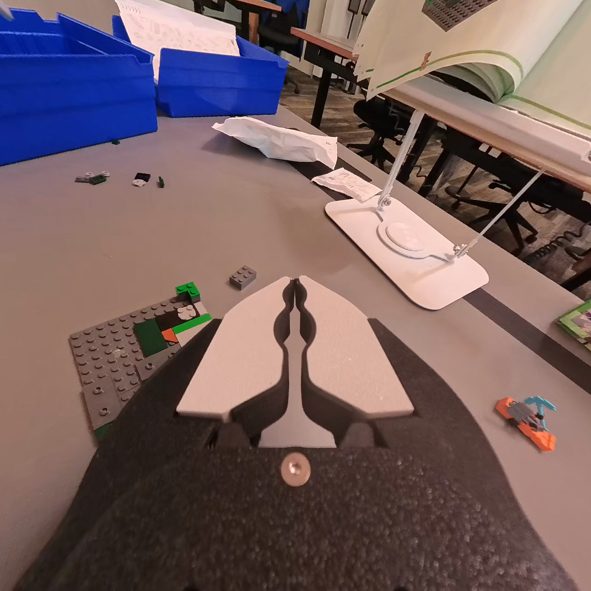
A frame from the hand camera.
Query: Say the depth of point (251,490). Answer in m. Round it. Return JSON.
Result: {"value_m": 0.05}
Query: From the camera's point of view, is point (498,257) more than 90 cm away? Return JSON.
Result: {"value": false}
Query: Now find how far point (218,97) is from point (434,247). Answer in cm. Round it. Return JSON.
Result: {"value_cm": 52}
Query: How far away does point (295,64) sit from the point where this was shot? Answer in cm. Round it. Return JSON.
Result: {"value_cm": 457}
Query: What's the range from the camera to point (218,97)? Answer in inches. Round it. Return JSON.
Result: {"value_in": 20}
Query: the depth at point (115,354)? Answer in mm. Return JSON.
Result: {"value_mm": 189}
